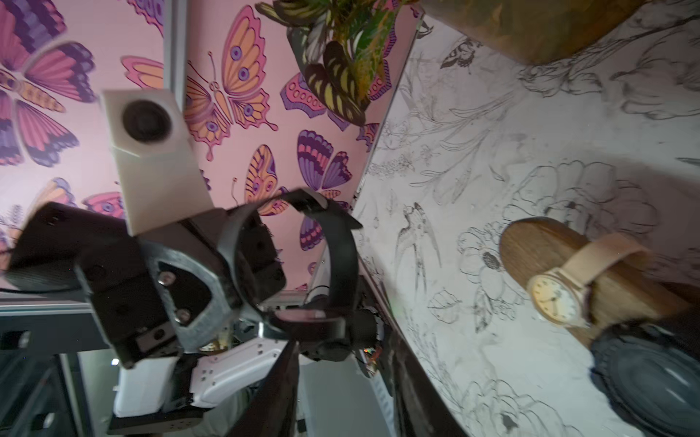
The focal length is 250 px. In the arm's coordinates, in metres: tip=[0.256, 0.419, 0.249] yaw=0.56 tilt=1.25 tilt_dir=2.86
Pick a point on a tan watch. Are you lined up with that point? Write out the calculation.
Tan watch: at (557, 288)
Spot straight below the gripper: (563, 334)
Error right in the picture ≈ 0.009 m, ignoring height (the point only appears left of the landing spot because of the viewpoint)
Error up in the picture ≈ 0.026 m
Picture right, in the arm's axes = (cos(yaw), sin(yaw)) = (cos(0.56), sin(0.56)) = (0.847, 0.531)
Picture up, in the arm's axes = (-sin(yaw), cos(yaw)) = (-0.531, 0.847)
Move = error right * picture right + error up * picture up = 0.009 * (0.847, 0.531) + 0.026 * (-0.531, 0.847) = (-0.006, 0.027) m
Target = tip + move = (0.256, 0.419) + (-0.006, 0.027) = (0.250, 0.446) m
Distance to move = sqrt((-0.006)^2 + 0.027^2) = 0.028 m
Lined up (within 0.02 m)? 0.028 >= 0.02, so no
